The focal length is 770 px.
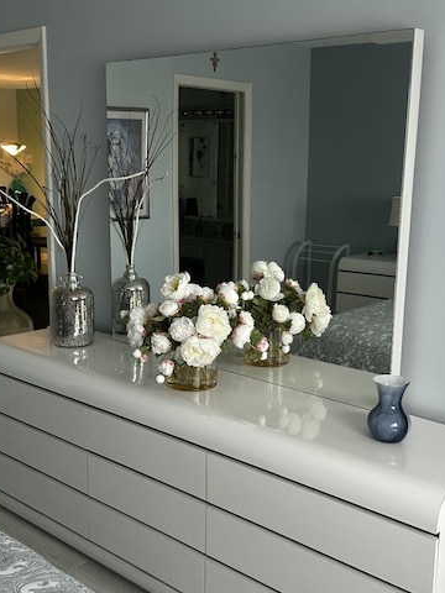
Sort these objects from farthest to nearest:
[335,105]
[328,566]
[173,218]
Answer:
1. [173,218]
2. [335,105]
3. [328,566]

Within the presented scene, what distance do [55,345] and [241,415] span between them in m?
1.14

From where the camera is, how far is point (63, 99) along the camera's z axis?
354cm

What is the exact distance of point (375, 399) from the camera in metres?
2.44

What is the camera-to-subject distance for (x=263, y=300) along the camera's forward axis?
2.67 m

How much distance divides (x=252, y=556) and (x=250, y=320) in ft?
2.50

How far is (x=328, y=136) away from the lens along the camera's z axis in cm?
252

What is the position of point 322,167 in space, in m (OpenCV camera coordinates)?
(0.33, -0.43, 2.56)

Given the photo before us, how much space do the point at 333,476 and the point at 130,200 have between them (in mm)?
1611

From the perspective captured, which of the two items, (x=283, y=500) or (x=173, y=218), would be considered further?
(x=173, y=218)

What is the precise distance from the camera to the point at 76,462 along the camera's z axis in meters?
2.82

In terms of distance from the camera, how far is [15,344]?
3.19 metres

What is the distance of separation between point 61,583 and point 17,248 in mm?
3361

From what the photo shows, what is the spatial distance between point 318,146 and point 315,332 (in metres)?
0.63

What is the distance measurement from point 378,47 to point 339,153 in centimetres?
35

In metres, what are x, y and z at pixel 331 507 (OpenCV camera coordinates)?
(0.29, 0.56, 2.01)

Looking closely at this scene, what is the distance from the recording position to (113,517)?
2.69 m

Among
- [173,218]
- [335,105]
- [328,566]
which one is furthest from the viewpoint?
[173,218]

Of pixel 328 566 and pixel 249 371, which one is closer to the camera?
pixel 328 566

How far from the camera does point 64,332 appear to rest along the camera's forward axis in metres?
3.12

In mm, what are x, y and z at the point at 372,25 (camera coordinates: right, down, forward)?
(453, -817, 2337)

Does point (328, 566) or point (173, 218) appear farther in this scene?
point (173, 218)

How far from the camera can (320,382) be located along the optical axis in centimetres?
259
